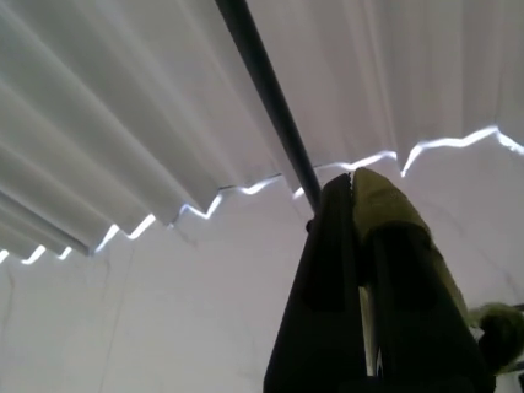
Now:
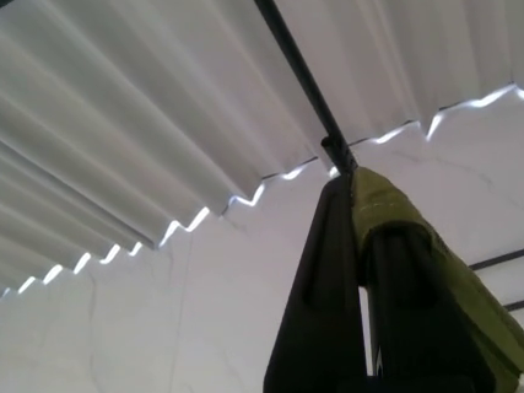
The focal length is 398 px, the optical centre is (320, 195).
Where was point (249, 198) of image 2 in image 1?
[203, 209]
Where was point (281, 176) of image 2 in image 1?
[241, 189]
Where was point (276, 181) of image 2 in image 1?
[235, 194]
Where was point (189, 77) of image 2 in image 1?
[147, 77]
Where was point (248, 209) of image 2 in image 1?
[201, 220]
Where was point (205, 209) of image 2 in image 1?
[151, 216]
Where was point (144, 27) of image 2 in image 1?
[96, 14]
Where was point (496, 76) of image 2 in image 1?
[480, 116]
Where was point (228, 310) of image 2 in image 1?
[168, 338]
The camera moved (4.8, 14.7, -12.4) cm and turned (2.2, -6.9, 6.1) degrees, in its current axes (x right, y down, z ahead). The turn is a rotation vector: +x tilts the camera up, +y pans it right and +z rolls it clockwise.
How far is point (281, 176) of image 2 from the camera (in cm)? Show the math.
In image 1: (241, 189)
Lens distortion: small
Corrected for the turn = (241, 189) rotated by (-2.2, 6.9, -6.1) degrees = (290, 210)
Shift in y = 210 − 176 = 34 px
Pixels from centre = 210 − 195 = 15 px
Depth = (focal length × move down − pixels from centre × move ahead) ÷ shift = (398 × 14.7 − 15 × (-12.4)) ÷ 34 = (5850.6 − (-186)) ÷ 34 = 6036.6 ÷ 34 = 177.5 cm
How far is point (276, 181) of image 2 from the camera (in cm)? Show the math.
In image 1: (235, 194)
Lens distortion: small
Corrected for the turn = (235, 194) rotated by (-2.2, 6.9, -6.1) degrees = (285, 216)
Shift in y = 216 − 181 = 35 px
Pixels from centre = 216 − 195 = 21 px
Depth = (focal length × move down − pixels from centre × move ahead) ÷ shift = (398 × 14.7 − 21 × (-12.4)) ÷ 35 = (5850.6 − (-260.4)) ÷ 35 = 6111 ÷ 35 = 174.6 cm
